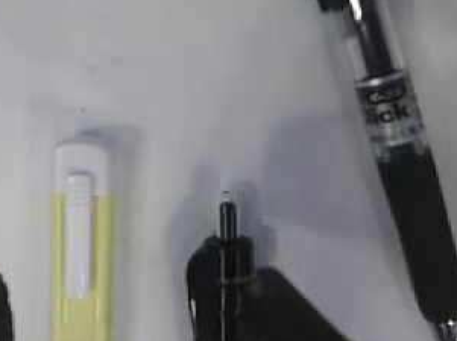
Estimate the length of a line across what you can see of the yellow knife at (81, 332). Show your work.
Actual size ≈ 1.4 cm
Edge pixels: (53, 332), (112, 333)
Size in the image = sqrt((112 - 53)^2 + (333 - 332)^2) = 59 px
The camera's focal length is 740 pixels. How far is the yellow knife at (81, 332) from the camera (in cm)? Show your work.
Distance from the camera = focal length * actual size / size in the image = 740 * 1.4 / 59 = 17.6 cm
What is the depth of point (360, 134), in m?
0.17
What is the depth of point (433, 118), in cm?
17.0
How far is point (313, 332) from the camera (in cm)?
9.5
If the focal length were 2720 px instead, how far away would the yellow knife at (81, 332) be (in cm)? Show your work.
Distance from the camera = focal length * actual size / size in the image = 2720 * 1.4 / 59 = 64.5 cm
